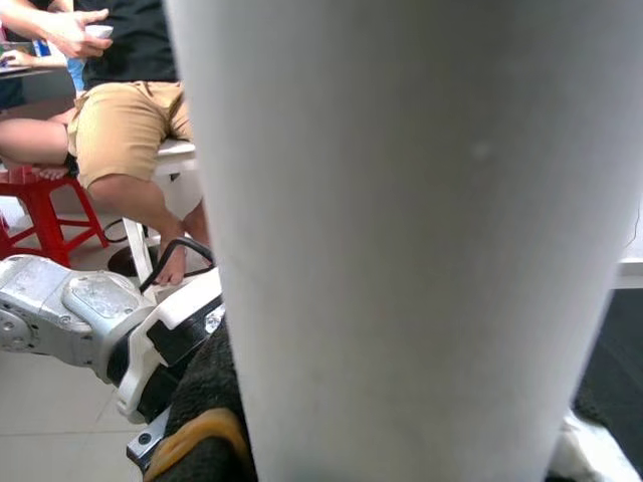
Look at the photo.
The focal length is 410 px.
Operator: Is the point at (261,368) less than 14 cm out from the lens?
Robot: yep
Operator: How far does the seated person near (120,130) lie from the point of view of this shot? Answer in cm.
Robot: 104.0 cm
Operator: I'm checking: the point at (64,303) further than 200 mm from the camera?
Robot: yep
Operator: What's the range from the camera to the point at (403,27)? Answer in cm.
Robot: 4.4 cm
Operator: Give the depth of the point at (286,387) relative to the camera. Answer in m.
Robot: 0.061 m
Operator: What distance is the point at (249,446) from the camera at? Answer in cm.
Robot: 7.0 cm
